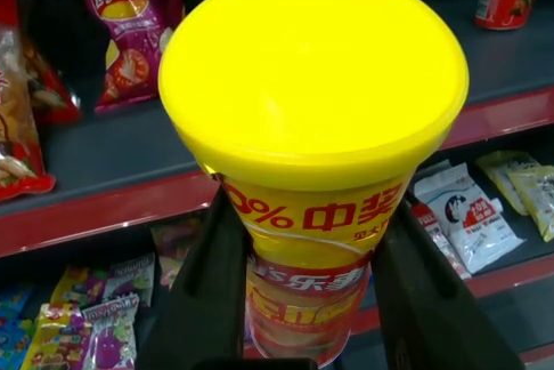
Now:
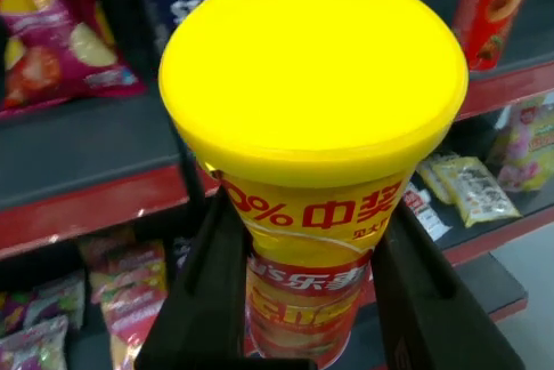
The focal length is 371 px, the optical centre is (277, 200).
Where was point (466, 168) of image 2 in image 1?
[547, 177]
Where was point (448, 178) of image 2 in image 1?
[525, 188]
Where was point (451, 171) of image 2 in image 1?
[530, 180]
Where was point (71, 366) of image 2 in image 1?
[139, 339]
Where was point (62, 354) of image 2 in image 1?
[132, 328]
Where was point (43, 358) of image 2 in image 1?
[118, 329]
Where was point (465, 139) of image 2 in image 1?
[549, 146]
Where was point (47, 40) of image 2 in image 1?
[140, 43]
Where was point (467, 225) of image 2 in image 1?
[546, 239]
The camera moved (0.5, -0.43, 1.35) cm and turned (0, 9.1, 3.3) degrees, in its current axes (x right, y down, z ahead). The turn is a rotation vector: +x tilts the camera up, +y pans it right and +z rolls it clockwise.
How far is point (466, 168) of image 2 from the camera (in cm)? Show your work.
In image 1: (547, 177)
Lens distortion: small
Without the rotation = (547, 177) rotated by (0, -9.1, -3.3) degrees = (464, 167)
Disparity in x = 464 − 466 = -2 px, too small to triangulate
Depth by eye ≈ 90.7 cm
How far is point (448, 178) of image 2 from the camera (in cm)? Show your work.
In image 1: (525, 188)
Lens distortion: small
Without the rotation = (525, 188) rotated by (0, -9.1, -3.3) degrees = (446, 178)
Disparity in x = 446 − 448 = -2 px, too small to triangulate
Depth by eye ≈ 87.6 cm
